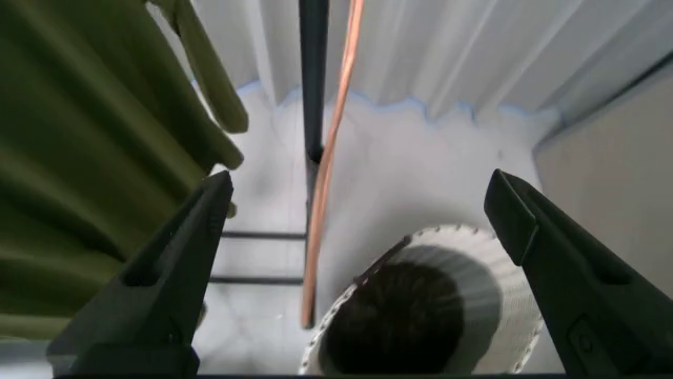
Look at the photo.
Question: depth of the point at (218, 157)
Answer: 625 mm

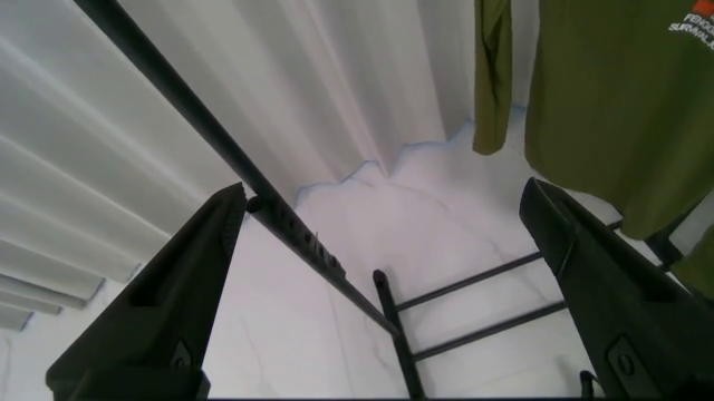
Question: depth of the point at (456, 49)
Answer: 1085 mm

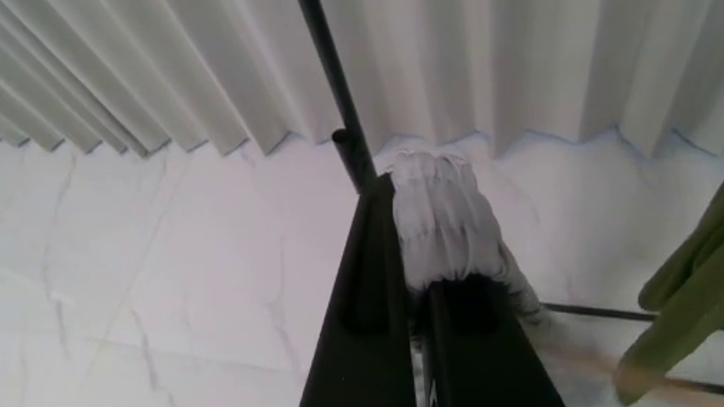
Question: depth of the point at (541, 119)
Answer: 1386 mm

